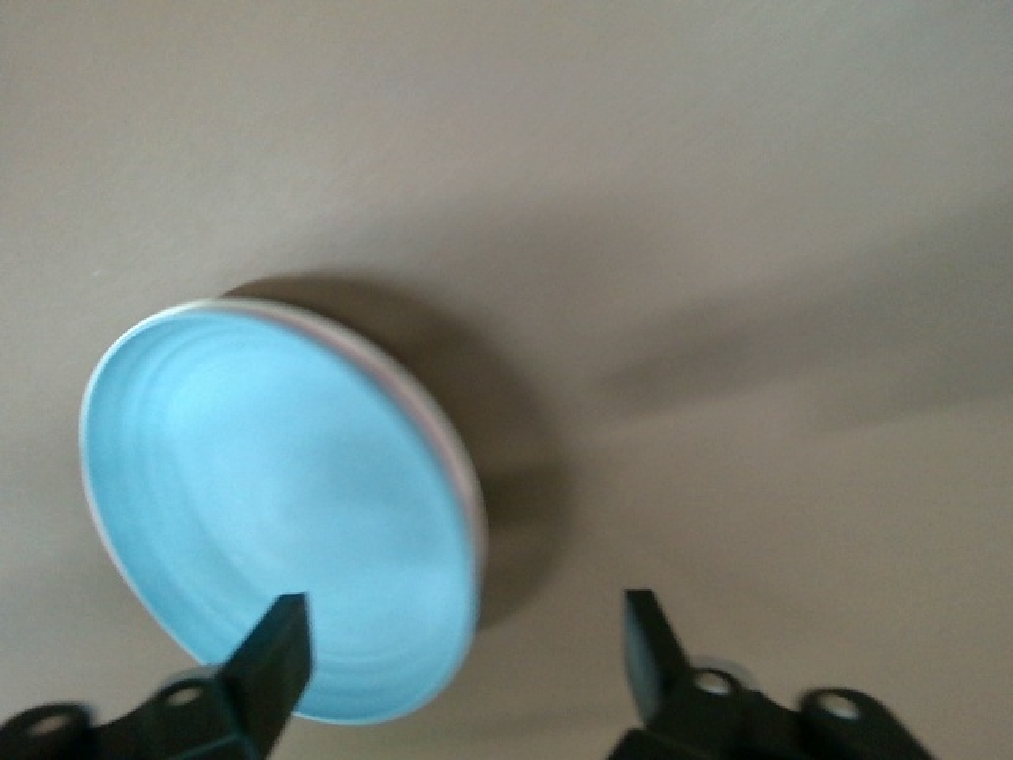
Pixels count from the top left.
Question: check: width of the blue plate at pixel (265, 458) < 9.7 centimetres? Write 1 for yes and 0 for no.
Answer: 0

